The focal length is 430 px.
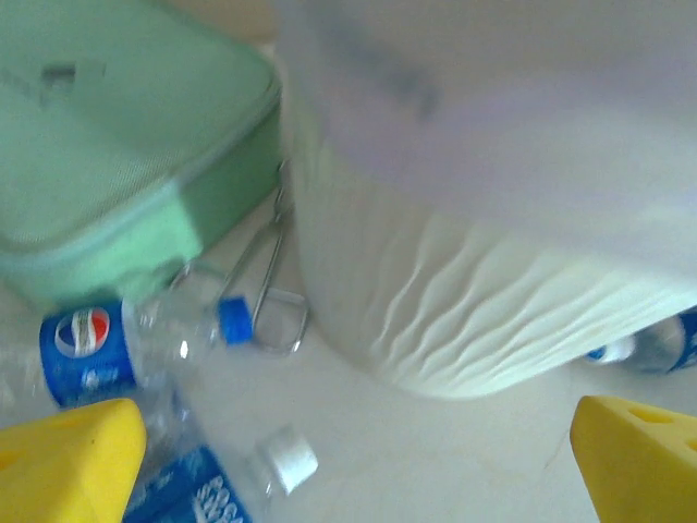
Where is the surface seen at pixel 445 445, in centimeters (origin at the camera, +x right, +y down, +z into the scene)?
(6.4, 12.2, 28.3)

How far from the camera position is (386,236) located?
0.160 meters

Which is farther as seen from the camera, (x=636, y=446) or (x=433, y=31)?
(x=433, y=31)

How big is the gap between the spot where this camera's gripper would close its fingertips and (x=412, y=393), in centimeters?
21.6

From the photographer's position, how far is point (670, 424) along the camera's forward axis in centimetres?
7.5

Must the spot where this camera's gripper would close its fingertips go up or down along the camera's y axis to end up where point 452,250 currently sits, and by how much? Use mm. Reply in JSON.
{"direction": "up", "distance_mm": 38}

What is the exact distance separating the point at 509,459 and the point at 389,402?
87 millimetres

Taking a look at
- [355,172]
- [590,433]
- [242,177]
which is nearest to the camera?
[590,433]

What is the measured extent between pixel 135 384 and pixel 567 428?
285mm

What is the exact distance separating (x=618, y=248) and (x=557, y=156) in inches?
1.39

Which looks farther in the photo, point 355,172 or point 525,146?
point 355,172

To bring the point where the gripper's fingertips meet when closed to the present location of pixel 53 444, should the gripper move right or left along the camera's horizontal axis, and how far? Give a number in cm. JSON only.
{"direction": "left", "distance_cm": 5.1}

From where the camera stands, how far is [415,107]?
0.359 ft

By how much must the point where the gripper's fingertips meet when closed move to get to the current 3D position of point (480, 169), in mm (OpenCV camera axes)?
(31, -58, 13)

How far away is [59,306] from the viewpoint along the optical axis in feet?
0.838

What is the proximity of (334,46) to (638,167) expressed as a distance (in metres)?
0.083

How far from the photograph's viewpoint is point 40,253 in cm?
22.0

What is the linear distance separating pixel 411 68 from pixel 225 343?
216 millimetres

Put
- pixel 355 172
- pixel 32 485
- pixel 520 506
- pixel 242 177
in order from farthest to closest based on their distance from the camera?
pixel 242 177 > pixel 520 506 > pixel 355 172 > pixel 32 485

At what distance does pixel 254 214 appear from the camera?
1.176ft

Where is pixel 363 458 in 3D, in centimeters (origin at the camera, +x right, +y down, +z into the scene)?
(0.9, 12.6, 27.3)

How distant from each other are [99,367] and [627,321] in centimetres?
25.4

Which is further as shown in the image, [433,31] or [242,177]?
[242,177]

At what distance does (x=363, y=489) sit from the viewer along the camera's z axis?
0.864ft

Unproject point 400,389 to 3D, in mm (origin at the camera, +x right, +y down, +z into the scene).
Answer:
(36, 90, 299)

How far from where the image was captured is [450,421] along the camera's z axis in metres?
0.292

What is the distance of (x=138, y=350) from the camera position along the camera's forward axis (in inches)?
9.47
